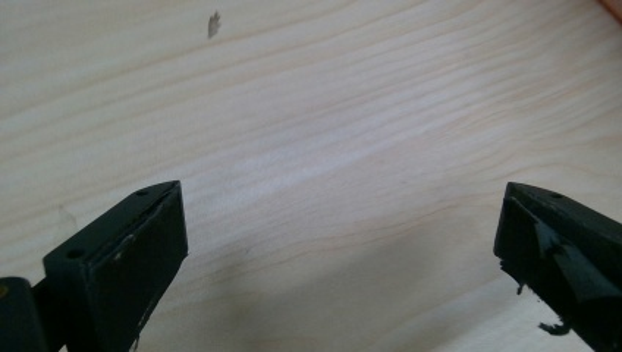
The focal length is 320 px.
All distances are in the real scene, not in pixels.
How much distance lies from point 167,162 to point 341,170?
7.0cm

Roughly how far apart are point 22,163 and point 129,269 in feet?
0.34

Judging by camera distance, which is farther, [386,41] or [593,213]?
[386,41]

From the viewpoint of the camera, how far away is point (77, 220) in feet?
0.39

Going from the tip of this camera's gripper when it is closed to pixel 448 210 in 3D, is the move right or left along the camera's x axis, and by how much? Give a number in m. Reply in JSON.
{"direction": "right", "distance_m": 0.043}

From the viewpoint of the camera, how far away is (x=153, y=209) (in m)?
0.08

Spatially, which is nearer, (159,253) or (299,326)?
(159,253)

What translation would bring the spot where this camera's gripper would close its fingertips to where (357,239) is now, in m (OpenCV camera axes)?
(0.008, 0.016, 0.005)

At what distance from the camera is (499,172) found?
0.13 m

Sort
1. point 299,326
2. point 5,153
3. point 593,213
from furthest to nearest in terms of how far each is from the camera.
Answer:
point 5,153
point 299,326
point 593,213

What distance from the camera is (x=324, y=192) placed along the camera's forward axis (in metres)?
0.12

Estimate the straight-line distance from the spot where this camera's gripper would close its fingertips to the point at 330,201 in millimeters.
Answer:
10

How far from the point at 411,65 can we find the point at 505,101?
44 millimetres

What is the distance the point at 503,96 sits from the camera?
13.9 cm

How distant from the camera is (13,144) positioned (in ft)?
0.43

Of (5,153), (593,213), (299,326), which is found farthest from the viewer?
(5,153)

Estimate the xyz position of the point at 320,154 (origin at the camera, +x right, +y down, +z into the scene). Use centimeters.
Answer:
(0.4, -0.9, 13.0)

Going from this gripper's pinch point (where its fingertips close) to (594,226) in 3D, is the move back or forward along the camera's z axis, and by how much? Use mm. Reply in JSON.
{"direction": "back", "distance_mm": 49}

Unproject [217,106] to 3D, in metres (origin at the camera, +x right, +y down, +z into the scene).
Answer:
(-0.040, -0.030, 0.137)

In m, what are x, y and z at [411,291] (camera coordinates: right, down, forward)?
(0.035, 0.040, 0.112)

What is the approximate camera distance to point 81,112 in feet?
0.45

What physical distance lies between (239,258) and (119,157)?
0.07 metres

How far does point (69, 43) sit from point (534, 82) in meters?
0.21

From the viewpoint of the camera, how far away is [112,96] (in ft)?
0.46

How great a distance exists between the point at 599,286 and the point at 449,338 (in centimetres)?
5.8

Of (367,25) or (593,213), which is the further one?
(367,25)

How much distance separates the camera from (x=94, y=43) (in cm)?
14.9
